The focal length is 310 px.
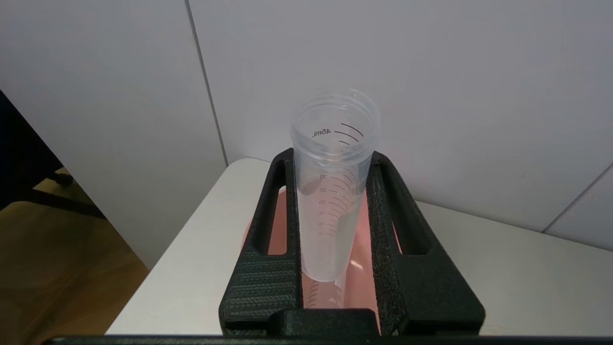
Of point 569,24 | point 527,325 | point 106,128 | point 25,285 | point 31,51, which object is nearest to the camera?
point 569,24

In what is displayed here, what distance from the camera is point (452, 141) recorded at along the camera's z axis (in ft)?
1.003

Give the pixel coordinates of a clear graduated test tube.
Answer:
(333, 191)

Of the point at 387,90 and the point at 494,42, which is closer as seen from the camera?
the point at 494,42

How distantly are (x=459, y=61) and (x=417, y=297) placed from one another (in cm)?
23.6

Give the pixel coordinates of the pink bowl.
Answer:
[368, 282]

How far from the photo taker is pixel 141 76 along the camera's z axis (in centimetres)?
36.1

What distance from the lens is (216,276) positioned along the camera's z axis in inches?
12.53

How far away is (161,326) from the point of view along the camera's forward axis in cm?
28.5

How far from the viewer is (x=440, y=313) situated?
0.065 m

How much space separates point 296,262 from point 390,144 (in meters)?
0.276

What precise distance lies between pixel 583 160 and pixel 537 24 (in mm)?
143

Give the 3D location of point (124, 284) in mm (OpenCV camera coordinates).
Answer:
(-638, 408, 1091)

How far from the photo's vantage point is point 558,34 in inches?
8.47

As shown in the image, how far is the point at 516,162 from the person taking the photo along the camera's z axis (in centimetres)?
29.9

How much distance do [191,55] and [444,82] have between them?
0.248 meters

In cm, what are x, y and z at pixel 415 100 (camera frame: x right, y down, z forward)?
(10.4, -6.5, 28.5)

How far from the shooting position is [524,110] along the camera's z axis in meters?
0.261

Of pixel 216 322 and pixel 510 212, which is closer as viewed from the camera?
pixel 216 322
